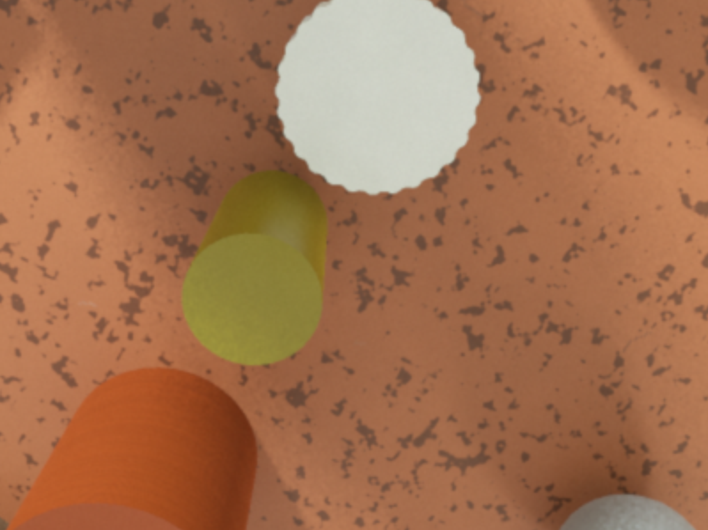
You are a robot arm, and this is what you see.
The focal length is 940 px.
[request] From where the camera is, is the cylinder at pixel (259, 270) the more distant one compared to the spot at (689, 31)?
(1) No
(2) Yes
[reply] (1)
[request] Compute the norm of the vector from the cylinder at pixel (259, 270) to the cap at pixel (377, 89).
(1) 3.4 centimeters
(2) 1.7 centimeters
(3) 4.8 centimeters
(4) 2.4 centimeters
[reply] (3)
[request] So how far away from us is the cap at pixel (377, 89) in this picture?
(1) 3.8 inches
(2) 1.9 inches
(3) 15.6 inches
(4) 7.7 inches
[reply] (4)
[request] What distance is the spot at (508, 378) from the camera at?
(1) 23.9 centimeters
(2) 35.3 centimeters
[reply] (1)
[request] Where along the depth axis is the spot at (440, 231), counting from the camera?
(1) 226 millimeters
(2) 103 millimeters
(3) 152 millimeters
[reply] (1)
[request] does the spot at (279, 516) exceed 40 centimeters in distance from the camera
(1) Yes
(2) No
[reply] (2)
